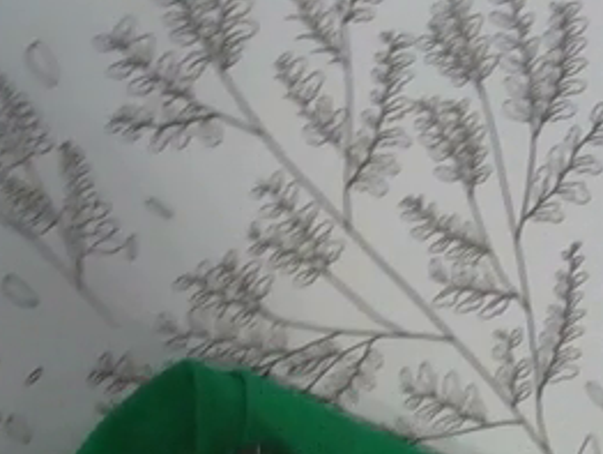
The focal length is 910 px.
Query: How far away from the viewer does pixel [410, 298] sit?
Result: 6.2 in
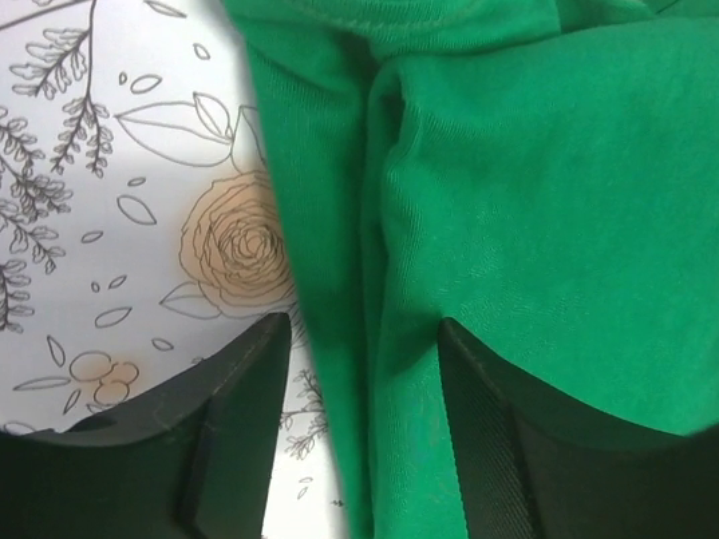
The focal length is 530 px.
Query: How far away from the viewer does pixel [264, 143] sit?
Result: 4.8 in
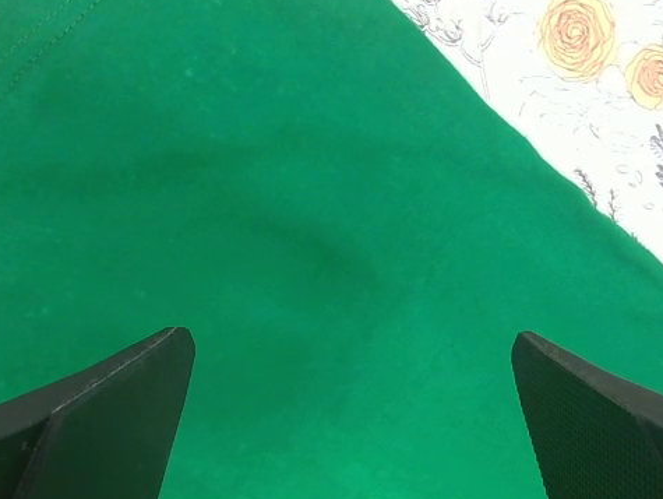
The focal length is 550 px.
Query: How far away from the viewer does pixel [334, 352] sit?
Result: 8.5 in
